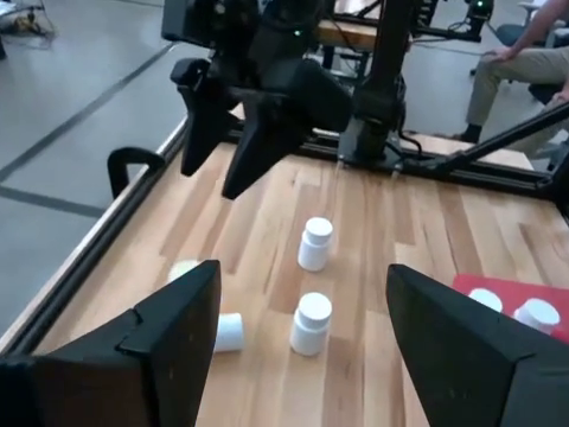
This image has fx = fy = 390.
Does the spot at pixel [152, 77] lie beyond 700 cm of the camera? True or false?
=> false
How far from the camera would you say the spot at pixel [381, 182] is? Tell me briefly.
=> Somewhere near 73.8 cm.
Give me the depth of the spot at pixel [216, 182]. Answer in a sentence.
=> That's 68.0 cm.
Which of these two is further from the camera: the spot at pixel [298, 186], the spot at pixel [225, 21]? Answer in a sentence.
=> That's the spot at pixel [298, 186].
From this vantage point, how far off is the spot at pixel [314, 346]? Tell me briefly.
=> 43.2 cm from the camera.
